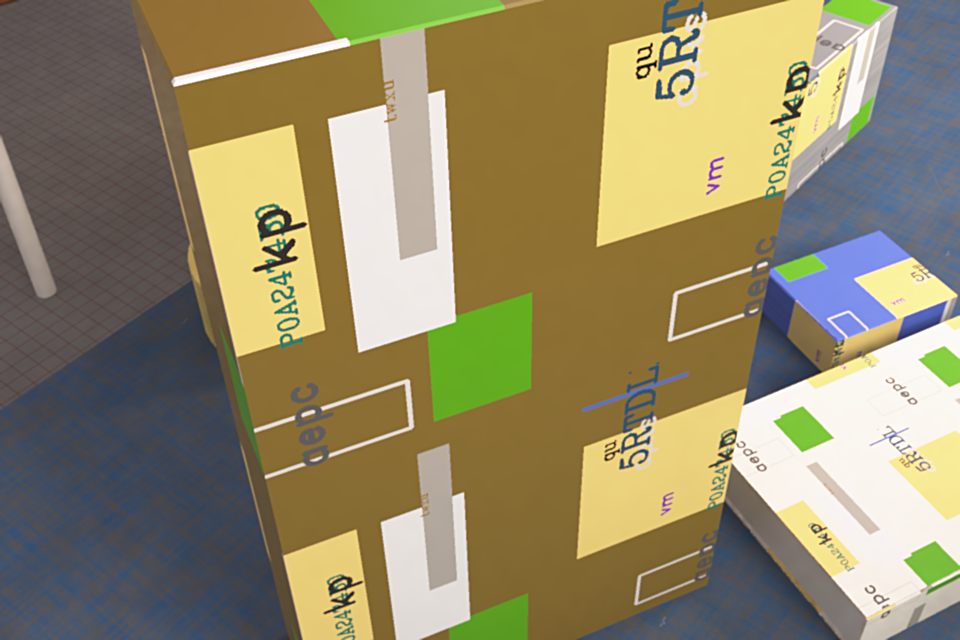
(1) Okay, how far behind the point at (268, 574) does the box seen at (854, 300) sit? A rough figure will do. Reply in plain English.
Solution: Seen from the camera, the box seen at (854, 300) lies further off than the point at (268, 574) by about 9 cm.
(2) Which of the point at (164, 118) and the point at (733, 446) is at the front, depth-wise? Reply in plain English.
Solution: Between the point at (164, 118) and the point at (733, 446), the one closer to the camera is the point at (164, 118).
(3) Depth difference? the point at (261, 445) vs. the point at (216, 101). A rough figure will do. Reply in plain English.
Solution: Along the optical axis, the point at (261, 445) is offset behind the point at (216, 101) by 8 cm.
(4) Less than 100 cm from the camera: is that where the point at (35, 98) is?
Solution: No
(5) Give me the range from the camera to the point at (805, 269). A rough figure will do. Reply in plain English.
Solution: The distance from the camera to the point at (805, 269) is 66 cm.
(6) What's the 3D distance the point at (261, 445) to the box seen at (854, 300)? A rough figure will do. Reply in plain English.
Solution: A straight line from the point at (261, 445) to the box seen at (854, 300) would be 40 cm long.
